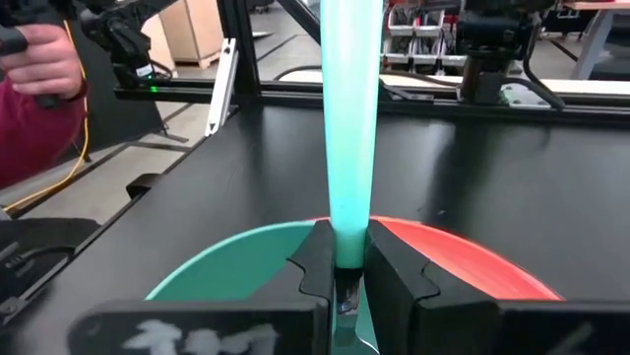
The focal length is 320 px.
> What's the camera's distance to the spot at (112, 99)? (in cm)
about 207.5 cm
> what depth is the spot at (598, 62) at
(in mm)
about 2057 mm
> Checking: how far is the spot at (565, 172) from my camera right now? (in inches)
about 12.8 in
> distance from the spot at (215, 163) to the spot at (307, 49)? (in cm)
about 333.5 cm
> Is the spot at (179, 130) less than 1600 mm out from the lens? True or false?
false
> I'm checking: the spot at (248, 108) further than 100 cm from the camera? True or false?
false
